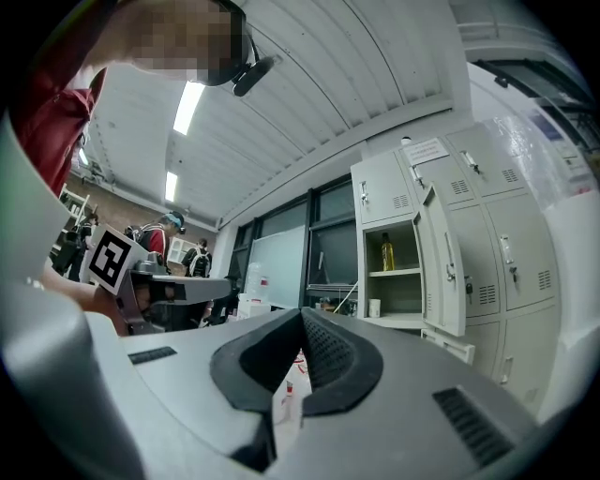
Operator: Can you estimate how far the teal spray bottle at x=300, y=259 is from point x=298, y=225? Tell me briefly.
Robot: I don't see the teal spray bottle anywhere in the frame.
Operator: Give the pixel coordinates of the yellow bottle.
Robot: x=386, y=252
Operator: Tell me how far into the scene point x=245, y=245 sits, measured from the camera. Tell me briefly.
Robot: Point x=245, y=245 appears at a camera distance of 3.31 metres.
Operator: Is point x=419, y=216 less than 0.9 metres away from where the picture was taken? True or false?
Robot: True.
